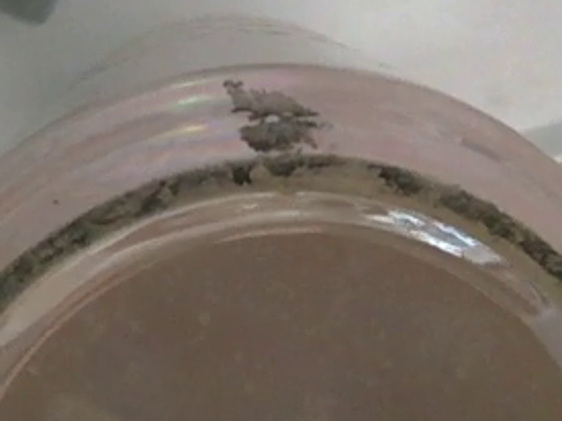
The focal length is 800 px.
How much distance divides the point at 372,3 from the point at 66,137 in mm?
202

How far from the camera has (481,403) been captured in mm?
75

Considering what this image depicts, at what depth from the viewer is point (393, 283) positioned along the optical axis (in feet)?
0.23

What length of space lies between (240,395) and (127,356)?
1.1 centimetres

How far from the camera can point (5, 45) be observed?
0.22 meters

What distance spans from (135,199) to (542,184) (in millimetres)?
38

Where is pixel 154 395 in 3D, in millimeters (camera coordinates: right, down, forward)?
(-11, 16, 73)

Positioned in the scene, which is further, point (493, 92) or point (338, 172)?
point (493, 92)

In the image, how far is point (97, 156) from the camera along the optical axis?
0.07 metres

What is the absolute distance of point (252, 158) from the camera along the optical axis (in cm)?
6.6

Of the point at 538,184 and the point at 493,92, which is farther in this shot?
the point at 493,92

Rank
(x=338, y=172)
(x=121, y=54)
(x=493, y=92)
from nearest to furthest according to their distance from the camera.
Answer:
(x=338, y=172)
(x=121, y=54)
(x=493, y=92)

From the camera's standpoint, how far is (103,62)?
22.5 cm

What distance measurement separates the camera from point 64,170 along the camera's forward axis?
0.07 meters

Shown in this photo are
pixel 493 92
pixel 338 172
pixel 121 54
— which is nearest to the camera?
pixel 338 172

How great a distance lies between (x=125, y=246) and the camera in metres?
0.07

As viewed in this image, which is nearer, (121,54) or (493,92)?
(121,54)

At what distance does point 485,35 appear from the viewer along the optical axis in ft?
0.91

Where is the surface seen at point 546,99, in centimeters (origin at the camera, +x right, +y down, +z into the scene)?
(9.7, -4.1, 29.4)

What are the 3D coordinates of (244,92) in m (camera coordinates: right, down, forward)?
(-0.003, -0.011, 0.072)
